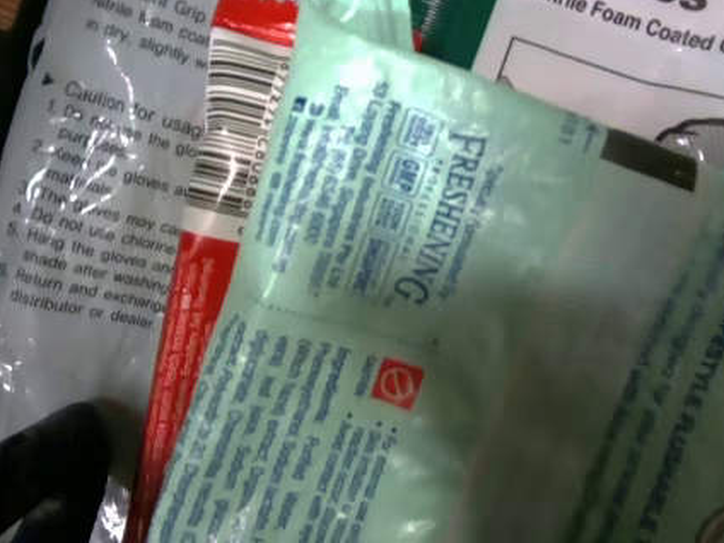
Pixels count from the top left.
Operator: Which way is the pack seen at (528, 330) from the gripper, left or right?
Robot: Right
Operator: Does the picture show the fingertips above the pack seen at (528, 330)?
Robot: No
